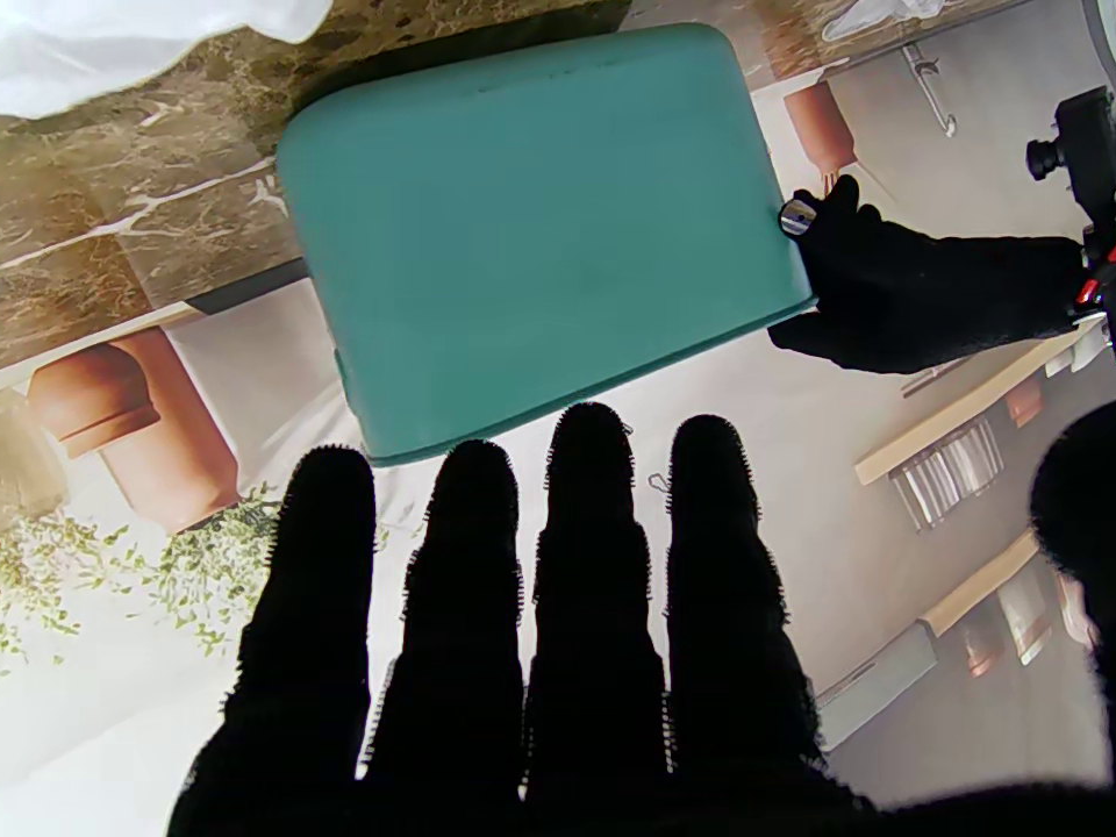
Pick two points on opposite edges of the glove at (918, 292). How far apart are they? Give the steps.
Actual span: about 12.3 cm
Edge pixels: (804, 259), (1059, 333)
Span in pixels = sqrt((1059 - 804)^2 + (333 - 259)^2) = 266 px
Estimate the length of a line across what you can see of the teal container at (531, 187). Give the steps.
Actual span: about 20.7 cm
Edge pixels: (318, 294), (768, 155)
Span in pixels = sqrt((768 - 318)^2 + (294 - 155)^2) = 471 px
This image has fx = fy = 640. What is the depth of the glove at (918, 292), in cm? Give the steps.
Depth = focal length * actual span / span in pixels = 640 * 12.3 / 266 = 29.6 cm
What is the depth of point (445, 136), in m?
0.240
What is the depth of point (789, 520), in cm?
71.4
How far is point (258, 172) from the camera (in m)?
0.310
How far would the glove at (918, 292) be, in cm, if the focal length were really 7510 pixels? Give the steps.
Depth = focal length * actual span / span in pixels = 7510 * 12.3 / 266 = 347.3 cm
